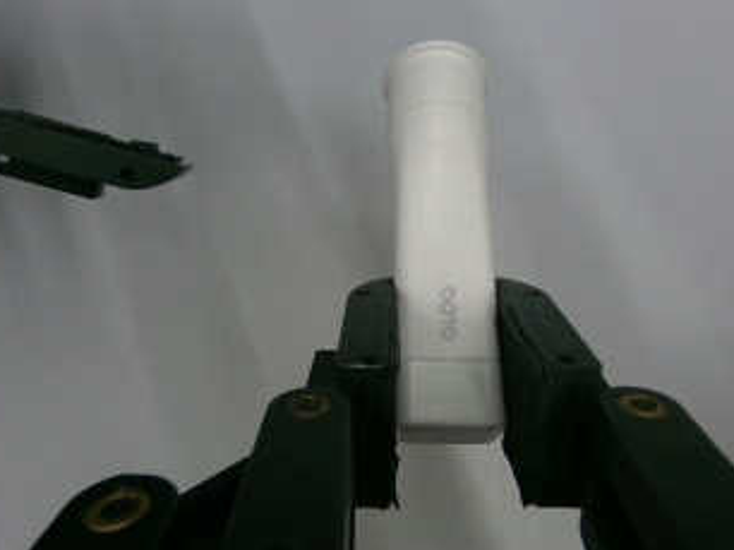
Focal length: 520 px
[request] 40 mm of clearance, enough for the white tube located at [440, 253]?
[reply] yes
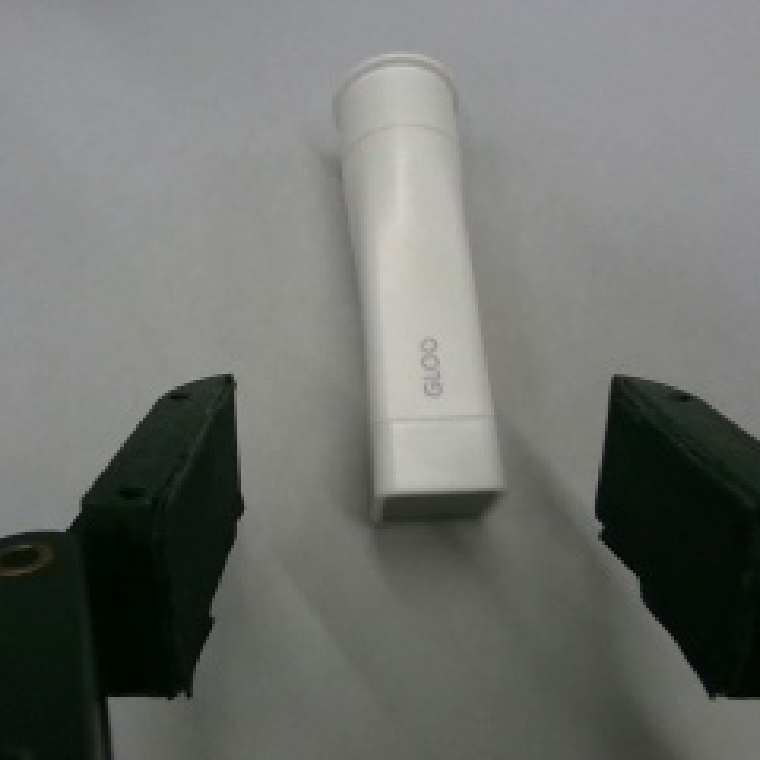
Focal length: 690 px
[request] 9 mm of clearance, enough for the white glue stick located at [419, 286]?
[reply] no
